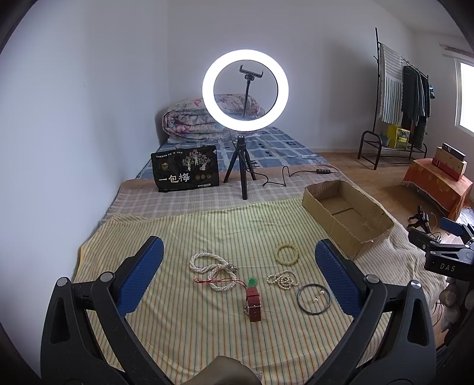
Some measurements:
Prompt: In a vertically flipped version of this photo, is the cardboard box near (352,219) on the left or right?
Response: right

Prompt: To fix the centring error on the cardboard box near (352,219), should the camera be rotated right or left?
Response: right

